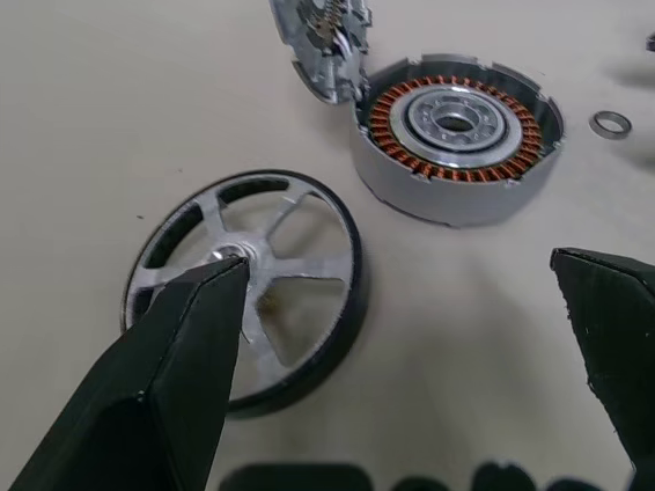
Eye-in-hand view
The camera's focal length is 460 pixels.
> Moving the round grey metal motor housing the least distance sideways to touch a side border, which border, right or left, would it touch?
right
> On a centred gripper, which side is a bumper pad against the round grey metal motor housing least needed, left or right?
left
